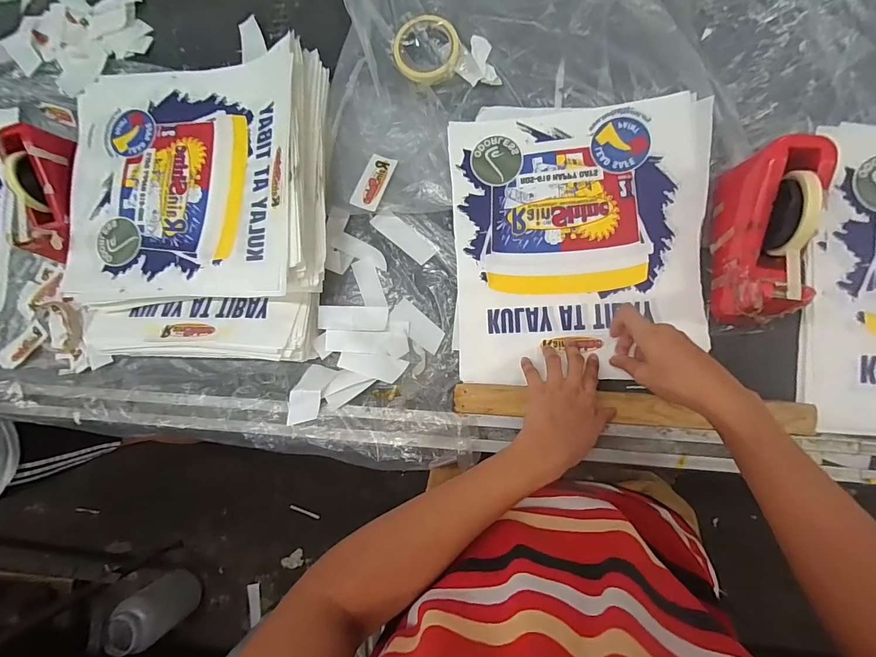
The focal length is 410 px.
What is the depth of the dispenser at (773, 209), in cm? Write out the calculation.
Edge pixels: (785, 135), (751, 326)
True span ≈ 22.8 cm
Span in the image = sqrt((785 - 751)^2 + (326 - 135)^2) = 194 px
Distance from the camera = focal length * true span / span in the image = 410 * 22.8 / 194 = 48.2 cm
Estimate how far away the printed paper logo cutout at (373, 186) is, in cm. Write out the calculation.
Edge pixels: (385, 157), (361, 209)
True span ≈ 8.4 cm
Span in the image = sqrt((385 - 361)^2 + (209 - 157)^2) = 57 px
Distance from the camera = focal length * true span / span in the image = 410 * 8.4 / 57 = 60.4 cm
